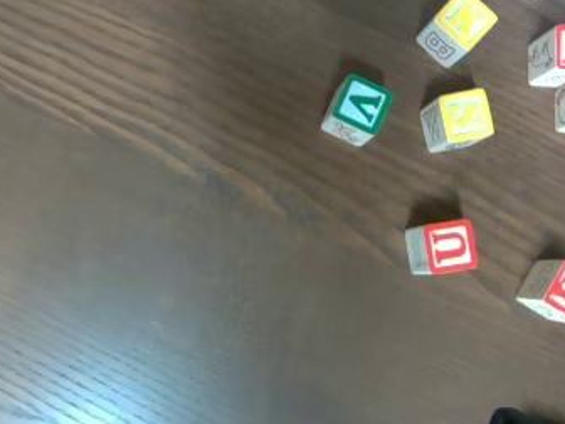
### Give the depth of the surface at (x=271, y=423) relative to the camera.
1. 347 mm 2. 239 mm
1.

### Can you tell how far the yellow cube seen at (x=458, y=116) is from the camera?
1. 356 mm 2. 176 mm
1.

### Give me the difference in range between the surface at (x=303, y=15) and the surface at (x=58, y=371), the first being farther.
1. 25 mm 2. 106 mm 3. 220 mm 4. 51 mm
4.

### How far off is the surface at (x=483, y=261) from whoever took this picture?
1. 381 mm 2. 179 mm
1.

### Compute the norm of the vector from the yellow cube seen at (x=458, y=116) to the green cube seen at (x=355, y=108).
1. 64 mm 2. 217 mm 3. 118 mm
1.

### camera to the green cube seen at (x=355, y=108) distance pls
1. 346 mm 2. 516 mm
1.

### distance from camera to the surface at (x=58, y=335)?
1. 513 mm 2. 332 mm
2.

